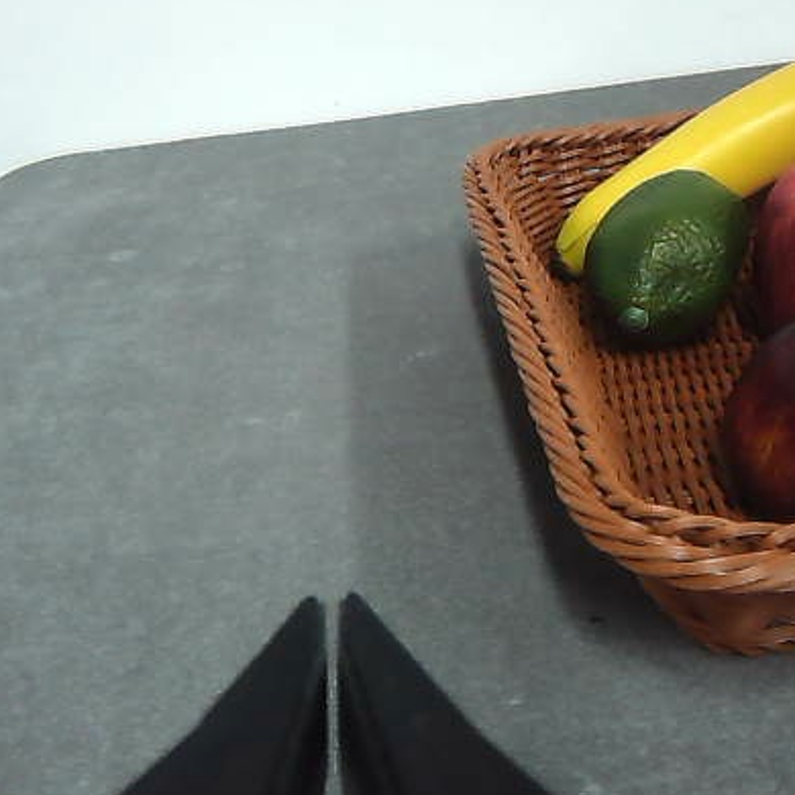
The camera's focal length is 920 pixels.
Starting from the centre of the picture, which direction leads away from the brown wicker basket seen at column 628, row 418, right or left?
Answer: left
Is the horizontal gap from the green fruit seen at column 665, row 255 to the left edge bigger than half the image width?
Answer: yes
